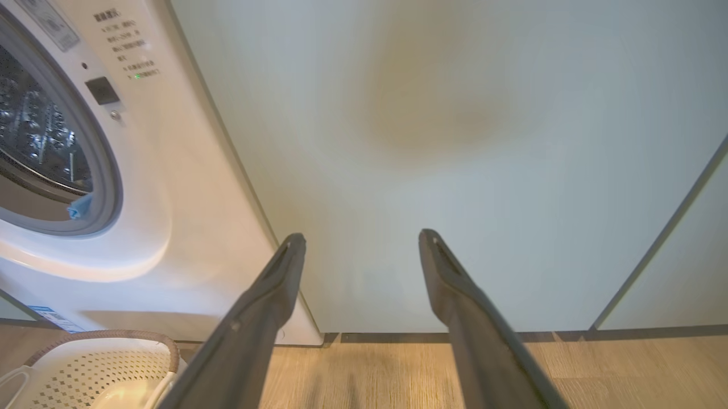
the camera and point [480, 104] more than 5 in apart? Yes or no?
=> yes
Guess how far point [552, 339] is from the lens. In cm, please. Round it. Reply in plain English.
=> The distance between the lens and point [552, 339] is 48 cm.
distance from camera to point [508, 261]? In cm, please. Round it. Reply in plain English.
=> The depth of point [508, 261] is 32 cm.
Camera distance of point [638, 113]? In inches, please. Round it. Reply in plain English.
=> The estimated depth of point [638, 113] from the camera is 8 in.
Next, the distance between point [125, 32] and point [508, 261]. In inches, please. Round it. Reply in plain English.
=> A straight line from point [125, 32] to point [508, 261] would be 16 in long.
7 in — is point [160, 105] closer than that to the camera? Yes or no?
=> no
